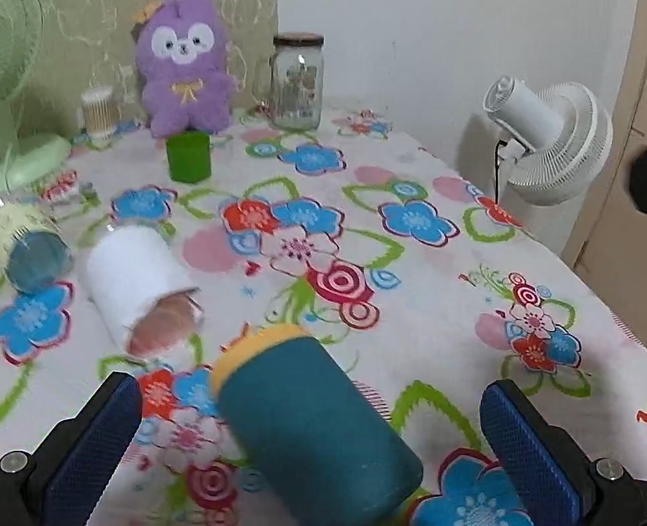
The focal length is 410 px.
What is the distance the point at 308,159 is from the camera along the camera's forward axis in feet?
1.665

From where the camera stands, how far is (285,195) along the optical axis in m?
0.431

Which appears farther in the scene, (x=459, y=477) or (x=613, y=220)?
(x=613, y=220)

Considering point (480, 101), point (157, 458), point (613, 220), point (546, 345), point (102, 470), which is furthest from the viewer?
point (613, 220)

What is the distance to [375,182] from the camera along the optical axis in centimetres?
46.8

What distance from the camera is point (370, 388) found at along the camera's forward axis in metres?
0.251

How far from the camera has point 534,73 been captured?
85.0 cm

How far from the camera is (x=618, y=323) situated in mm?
304

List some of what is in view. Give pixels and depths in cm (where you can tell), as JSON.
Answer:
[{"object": "patterned cup", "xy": [28, 244], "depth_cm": 26.1}, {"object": "flowered tablecloth", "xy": [411, 260], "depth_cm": 35.6}, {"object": "small swab tub", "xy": [98, 111], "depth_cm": 52.8}, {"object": "glass jar", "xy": [297, 80]}, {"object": "white floor fan", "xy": [550, 141], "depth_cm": 70.6}, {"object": "dark teal cup", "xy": [314, 436], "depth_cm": 16.7}]

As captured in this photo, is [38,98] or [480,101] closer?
[38,98]

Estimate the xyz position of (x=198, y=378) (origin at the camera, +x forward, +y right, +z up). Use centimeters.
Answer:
(24.6, -8.0, -7.5)

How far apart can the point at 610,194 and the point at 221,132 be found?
1.192 metres

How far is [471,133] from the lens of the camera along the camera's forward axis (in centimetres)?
89.4

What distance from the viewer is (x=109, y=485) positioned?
18.1 centimetres

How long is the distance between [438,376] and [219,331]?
0.155m

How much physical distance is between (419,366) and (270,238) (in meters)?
0.178

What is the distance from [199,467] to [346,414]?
9.5 cm

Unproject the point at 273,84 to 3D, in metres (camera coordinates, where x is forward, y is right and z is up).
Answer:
(0.546, -0.071, 0.257)
